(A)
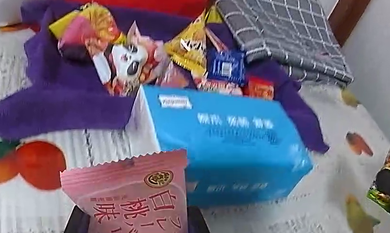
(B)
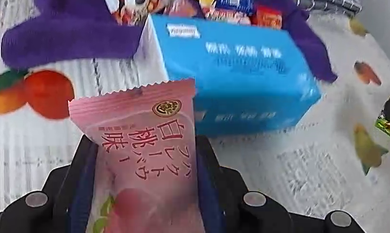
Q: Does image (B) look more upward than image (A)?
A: no
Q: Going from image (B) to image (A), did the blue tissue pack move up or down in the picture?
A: down
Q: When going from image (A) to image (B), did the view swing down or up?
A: down
